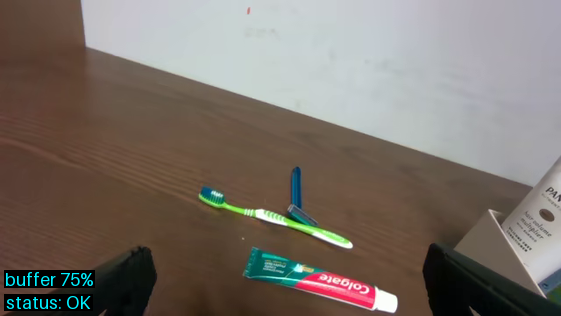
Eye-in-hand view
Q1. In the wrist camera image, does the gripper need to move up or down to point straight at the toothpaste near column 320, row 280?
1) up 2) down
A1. 2

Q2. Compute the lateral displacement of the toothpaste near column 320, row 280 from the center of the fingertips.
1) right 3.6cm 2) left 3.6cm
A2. 1

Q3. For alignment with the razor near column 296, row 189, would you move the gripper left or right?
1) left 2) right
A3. 2

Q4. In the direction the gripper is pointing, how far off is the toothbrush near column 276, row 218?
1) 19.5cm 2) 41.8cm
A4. 1

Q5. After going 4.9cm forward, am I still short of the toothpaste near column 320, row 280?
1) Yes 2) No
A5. 1

